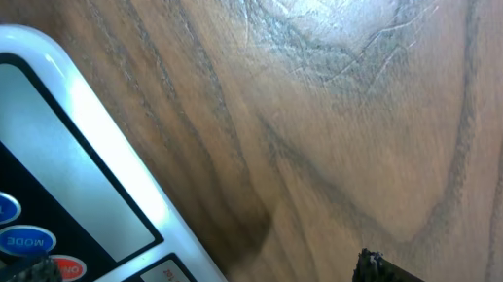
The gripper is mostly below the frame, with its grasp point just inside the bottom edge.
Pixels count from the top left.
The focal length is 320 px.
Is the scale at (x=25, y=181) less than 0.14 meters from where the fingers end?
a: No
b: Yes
b
